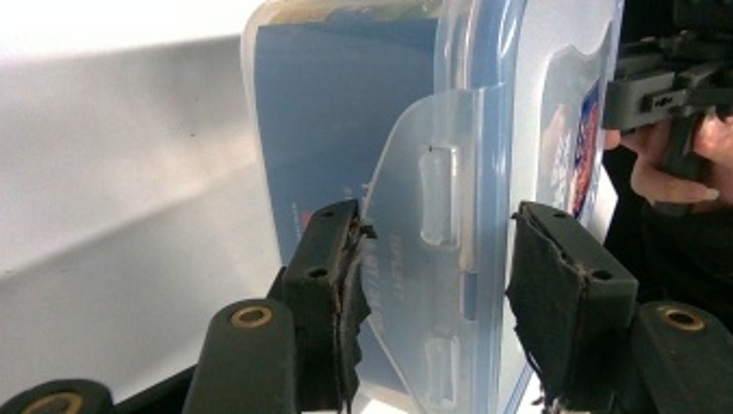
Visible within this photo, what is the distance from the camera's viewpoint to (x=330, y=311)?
0.075 metres

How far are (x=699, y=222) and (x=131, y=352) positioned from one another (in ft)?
1.200

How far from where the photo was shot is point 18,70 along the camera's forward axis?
128mm

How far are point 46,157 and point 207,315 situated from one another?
0.058 m

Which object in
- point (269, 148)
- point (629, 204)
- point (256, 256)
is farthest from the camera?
point (629, 204)

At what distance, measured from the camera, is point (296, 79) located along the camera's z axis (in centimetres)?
11.4

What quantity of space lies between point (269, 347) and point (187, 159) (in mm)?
106

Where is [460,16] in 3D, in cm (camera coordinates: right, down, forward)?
(1.7, -3.4, 8.4)

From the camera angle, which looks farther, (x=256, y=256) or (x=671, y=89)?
(x=671, y=89)

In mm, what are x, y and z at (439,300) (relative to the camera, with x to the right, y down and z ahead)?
(16, 20, 100)

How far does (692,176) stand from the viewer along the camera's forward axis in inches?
11.24

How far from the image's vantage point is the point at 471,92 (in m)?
0.085

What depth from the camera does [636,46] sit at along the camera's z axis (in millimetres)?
286

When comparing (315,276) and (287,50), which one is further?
(287,50)

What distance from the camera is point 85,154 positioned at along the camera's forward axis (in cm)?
13.2

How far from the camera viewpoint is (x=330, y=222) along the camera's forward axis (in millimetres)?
97

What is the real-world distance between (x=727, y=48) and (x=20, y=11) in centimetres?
30.9

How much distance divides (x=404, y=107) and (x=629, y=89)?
17.2cm

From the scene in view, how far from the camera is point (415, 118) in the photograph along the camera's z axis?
0.093 metres

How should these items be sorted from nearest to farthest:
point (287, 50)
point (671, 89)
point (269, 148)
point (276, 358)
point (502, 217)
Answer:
point (276, 358) → point (502, 217) → point (287, 50) → point (269, 148) → point (671, 89)

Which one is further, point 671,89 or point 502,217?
point 671,89

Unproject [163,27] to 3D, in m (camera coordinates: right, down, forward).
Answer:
(-0.068, -0.061, 0.166)

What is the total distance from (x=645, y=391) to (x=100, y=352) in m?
0.117
